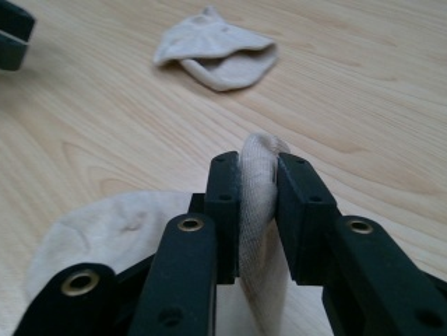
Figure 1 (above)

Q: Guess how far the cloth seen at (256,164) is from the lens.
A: Approximately 0.106m.
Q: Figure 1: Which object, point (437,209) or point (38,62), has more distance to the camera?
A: Point (38,62).
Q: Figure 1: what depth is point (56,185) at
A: Approximately 0.181m.
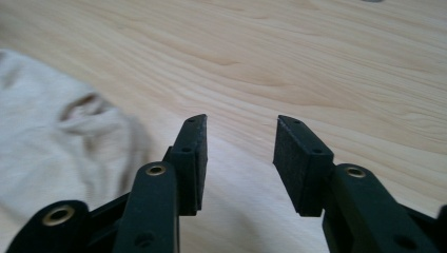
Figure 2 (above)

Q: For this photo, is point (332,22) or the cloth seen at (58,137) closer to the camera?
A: The cloth seen at (58,137).
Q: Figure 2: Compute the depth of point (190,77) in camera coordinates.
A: Approximately 0.203m.
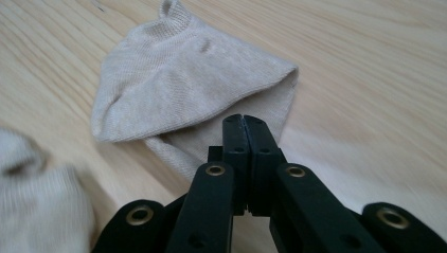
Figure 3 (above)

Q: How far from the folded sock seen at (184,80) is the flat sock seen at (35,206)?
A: Approximately 0.085m.
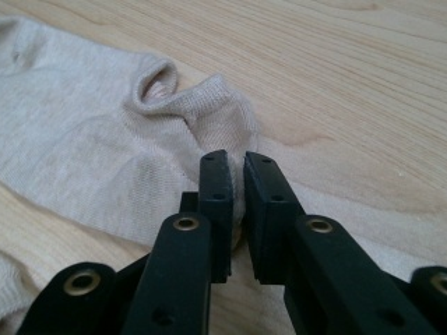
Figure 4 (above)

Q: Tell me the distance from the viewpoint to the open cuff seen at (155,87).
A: Approximately 0.127m.
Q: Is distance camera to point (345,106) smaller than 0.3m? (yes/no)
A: Yes.
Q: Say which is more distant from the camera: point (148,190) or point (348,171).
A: Point (348,171).
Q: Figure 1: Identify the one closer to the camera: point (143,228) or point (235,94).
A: Point (143,228).
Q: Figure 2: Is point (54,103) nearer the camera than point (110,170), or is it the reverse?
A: Point (110,170).
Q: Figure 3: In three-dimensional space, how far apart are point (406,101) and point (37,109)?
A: Approximately 0.203m.
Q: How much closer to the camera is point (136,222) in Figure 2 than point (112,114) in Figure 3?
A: 0.060m.
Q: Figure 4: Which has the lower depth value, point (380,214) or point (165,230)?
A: Point (165,230).
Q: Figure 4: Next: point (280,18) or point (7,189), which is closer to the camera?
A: Point (7,189).
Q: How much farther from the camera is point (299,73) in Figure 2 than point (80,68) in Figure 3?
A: 0.076m.
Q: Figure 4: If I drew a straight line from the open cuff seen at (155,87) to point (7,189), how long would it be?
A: Approximately 0.070m.
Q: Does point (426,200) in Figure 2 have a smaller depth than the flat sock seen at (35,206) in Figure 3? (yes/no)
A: No.
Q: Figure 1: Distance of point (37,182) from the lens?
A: Approximately 0.182m.
